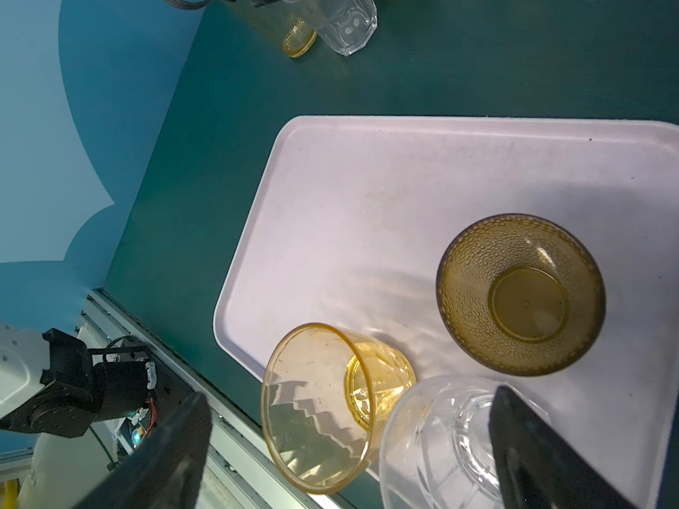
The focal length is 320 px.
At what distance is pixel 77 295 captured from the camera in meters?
0.638

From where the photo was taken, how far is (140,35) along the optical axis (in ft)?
1.975

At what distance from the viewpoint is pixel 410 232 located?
28.2 cm

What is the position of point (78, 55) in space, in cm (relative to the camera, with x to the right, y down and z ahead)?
(-46.5, -33.2, 54.7)

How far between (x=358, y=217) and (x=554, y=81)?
19.1 cm

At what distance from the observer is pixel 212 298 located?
0.429m

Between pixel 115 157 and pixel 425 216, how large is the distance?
2.082ft

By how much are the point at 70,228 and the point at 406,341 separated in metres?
0.657

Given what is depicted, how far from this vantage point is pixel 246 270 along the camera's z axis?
39.5 cm

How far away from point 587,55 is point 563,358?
219 mm

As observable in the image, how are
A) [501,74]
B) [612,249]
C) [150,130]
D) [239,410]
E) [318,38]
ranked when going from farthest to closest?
[150,130] > [318,38] > [239,410] > [501,74] > [612,249]

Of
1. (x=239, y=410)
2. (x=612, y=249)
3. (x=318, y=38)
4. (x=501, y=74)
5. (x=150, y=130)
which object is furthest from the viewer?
(x=150, y=130)

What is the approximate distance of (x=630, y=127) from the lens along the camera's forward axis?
0.203m

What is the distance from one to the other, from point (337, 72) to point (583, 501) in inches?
16.15

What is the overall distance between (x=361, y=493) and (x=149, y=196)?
0.579m

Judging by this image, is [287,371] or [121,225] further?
[121,225]

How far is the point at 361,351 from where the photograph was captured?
19.0cm

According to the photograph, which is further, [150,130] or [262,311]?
[150,130]

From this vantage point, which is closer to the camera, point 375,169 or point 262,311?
point 375,169

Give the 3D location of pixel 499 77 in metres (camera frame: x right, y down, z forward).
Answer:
(0.139, -0.144, 0.265)

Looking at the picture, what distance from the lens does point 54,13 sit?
1.689 feet

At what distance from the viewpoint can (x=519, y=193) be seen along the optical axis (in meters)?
0.238

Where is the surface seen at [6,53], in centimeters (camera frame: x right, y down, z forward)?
(-52.9, -29.8, 48.8)
